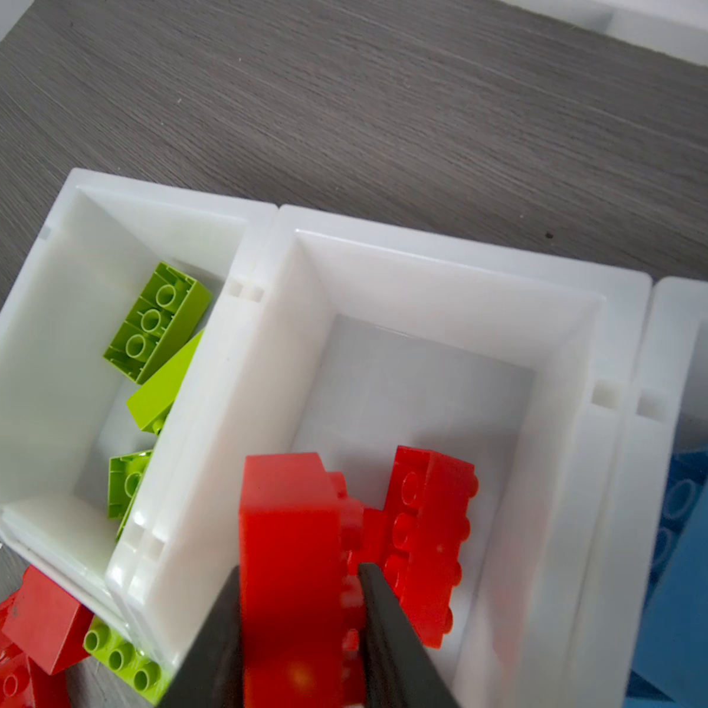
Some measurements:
**Give the lateral move that would center the gripper on the lime green brick at (164, 315). (in cm) Tell me briefly.**
Roughly 8.0 cm left.

**The red lego at (50, 620): lateral and vertical shift needed to align the TCP in cm? Tell me briefly.**
Approximately 12.2 cm left and 10.5 cm down.

**Would the hand remain short of the lime green brick at (164, 315) following a 8 cm forward move along its axis?**
yep

**How far vertically does the lime green brick at (164, 315) sit from the gripper's forward line, in the gripper's own frame in cm? Tell me briefly.**
0.3 cm up in the wrist view.

**How far should I advance the hand so its fingertips are level with the red lego at (50, 620) in cm? Tell me briefly.**
5.6 cm ahead.

